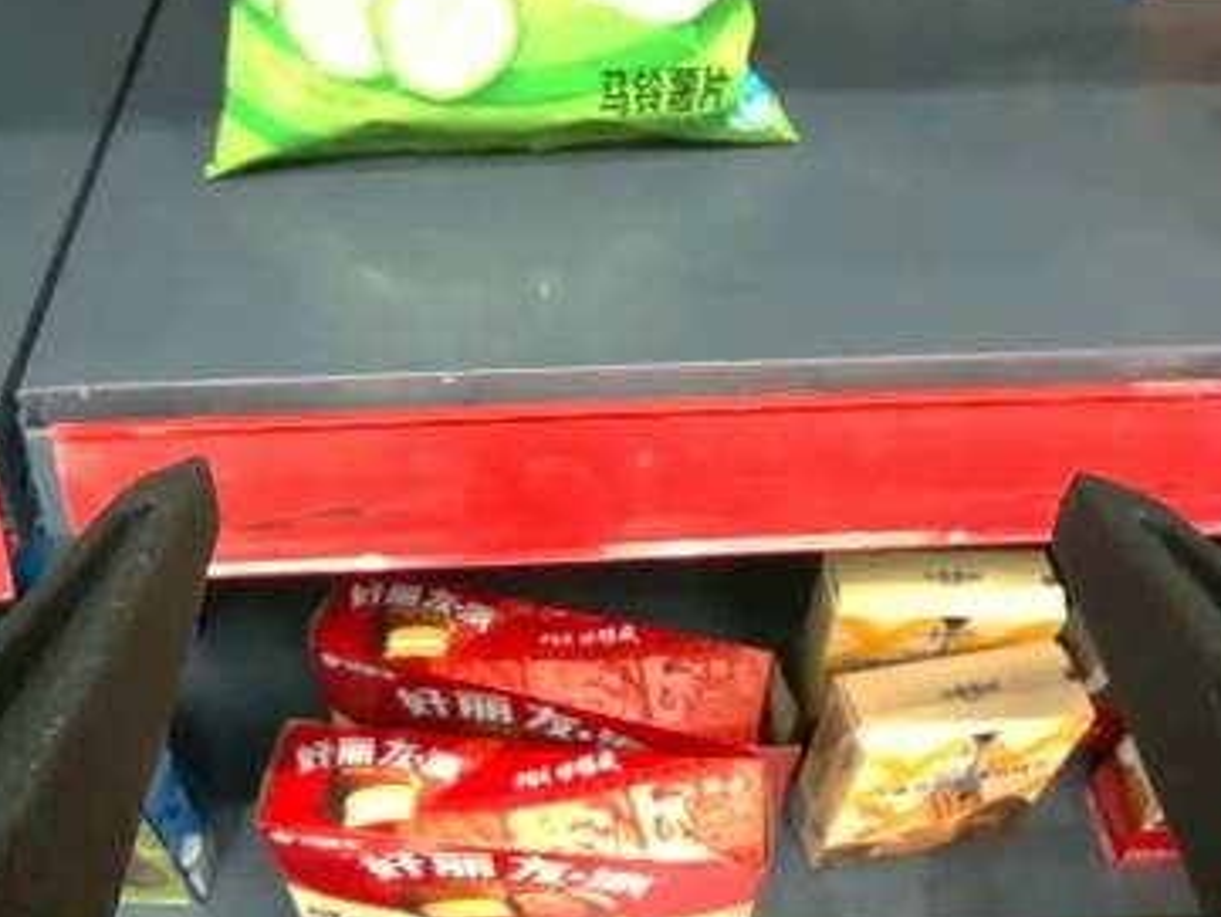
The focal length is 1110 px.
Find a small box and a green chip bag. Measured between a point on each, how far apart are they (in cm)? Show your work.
Small box: at (529, 840), depth: about 49.8 cm
Green chip bag: at (431, 38), depth: about 29.7 cm
Gap across the image: about 27.3 cm
Depth gap = 49.8 - 29.7 = 20.1 cm
Total distance = sqrt(gap across the image^2 + depth gap^2) = sqrt(27.3^2 + 20.1^2) = 33.9 cm
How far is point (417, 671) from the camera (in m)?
0.567
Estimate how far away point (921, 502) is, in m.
0.298
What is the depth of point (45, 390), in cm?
26.5
